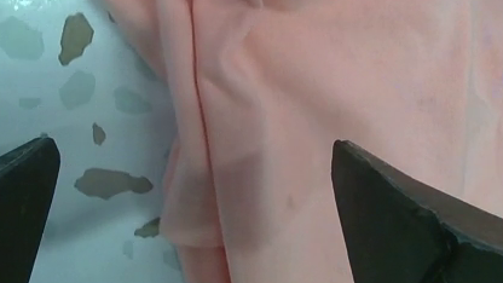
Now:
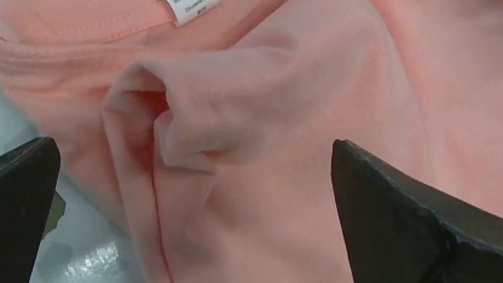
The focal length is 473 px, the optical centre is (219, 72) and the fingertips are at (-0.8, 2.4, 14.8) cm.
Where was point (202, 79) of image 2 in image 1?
out of view
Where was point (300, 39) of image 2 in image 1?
out of view
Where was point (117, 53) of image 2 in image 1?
out of view
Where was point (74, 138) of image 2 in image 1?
out of view
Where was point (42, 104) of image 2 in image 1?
out of view
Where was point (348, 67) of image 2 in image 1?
out of view
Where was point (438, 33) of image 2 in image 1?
out of view
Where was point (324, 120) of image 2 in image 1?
out of view
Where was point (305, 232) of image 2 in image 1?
[339, 90]
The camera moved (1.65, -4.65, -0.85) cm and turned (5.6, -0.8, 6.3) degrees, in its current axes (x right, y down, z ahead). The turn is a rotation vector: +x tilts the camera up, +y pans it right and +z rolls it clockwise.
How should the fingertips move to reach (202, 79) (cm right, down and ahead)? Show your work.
In image 1: out of view, so can't triangulate
Estimated depth ≈ 14.7 cm
Right of the camera = (x − centre x) × depth ÷ focal length = (202 − 219) × 14.7 ÷ 473 = -0.5 cm
Down from the camera = (y − centre y) × depth ÷ focal length = (79 − 72) × 14.7 ÷ 473 = 0.2 cm
From the fingertips = (right, down, depth) − fingertips = (-0.5, 0.2, 14.7) − (-0.8, 2.4, 14.8) = (0.3, -2.2, -0.1) cm
Between the fingers? no
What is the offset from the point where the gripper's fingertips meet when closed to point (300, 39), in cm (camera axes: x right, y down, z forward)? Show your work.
In image 1: out of view, so can't triangulate
Estimated depth ≈ 16.9 cm
Right of the camera = (x − centre x) × depth ÷ focal length = (300 − 219) × 16.9 ÷ 473 = 2.9 cm
Down from the camera = (y − centre y) × depth ÷ focal length = (39 − 72) × 16.9 ÷ 473 = -1.2 cm
From the fingertips = (right, down, depth) − fingertips = (2.9, -1.2, 16.9) − (-0.8, 2.4, 14.8) = (3.7, -3.6, 2.1) cm
Between the fingers? no
